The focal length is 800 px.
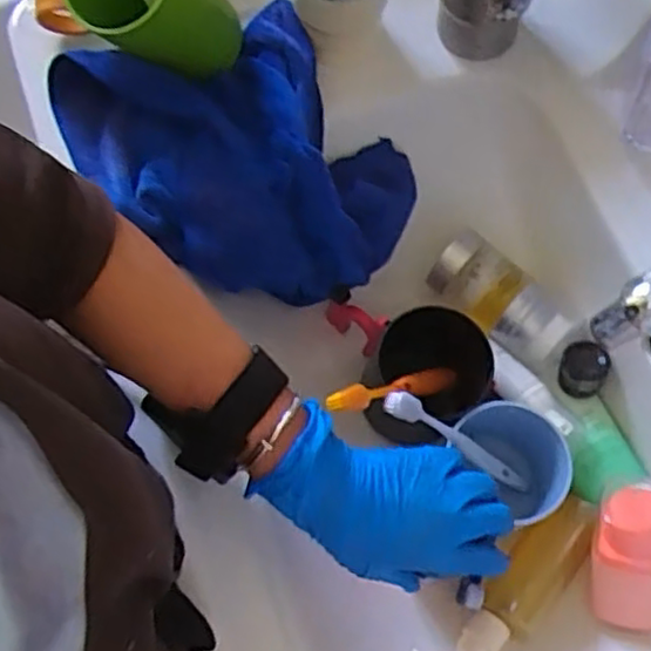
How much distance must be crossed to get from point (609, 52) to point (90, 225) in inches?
15.90

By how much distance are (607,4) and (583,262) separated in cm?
18.8

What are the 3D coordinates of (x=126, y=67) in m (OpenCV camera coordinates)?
(-0.132, -0.172, 0.537)

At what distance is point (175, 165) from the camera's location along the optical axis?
1.752ft

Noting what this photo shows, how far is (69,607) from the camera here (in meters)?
0.298

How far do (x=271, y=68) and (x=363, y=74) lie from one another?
0.241 feet

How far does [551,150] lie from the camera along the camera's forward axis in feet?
1.944

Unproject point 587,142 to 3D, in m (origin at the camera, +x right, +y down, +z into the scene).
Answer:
(0.194, -0.136, 0.581)

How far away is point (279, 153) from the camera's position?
1.765ft

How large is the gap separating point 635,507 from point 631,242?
19.6 centimetres

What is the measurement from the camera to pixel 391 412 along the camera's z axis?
1.652 feet

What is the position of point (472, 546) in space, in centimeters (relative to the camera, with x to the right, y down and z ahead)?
(8.6, 12.9, 46.2)

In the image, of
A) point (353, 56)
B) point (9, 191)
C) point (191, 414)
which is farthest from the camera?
point (353, 56)

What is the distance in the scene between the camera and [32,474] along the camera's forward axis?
11.67 inches

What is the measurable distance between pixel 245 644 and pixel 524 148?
400mm

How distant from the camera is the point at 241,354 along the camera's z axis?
428mm

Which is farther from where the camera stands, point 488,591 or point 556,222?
point 556,222

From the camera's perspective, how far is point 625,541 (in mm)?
509

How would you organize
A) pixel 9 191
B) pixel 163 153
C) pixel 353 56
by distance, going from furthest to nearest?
pixel 353 56
pixel 163 153
pixel 9 191

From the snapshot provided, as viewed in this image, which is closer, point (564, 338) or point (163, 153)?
point (163, 153)

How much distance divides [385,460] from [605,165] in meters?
0.290

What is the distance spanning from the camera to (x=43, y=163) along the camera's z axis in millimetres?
379

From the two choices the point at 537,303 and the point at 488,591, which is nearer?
the point at 488,591
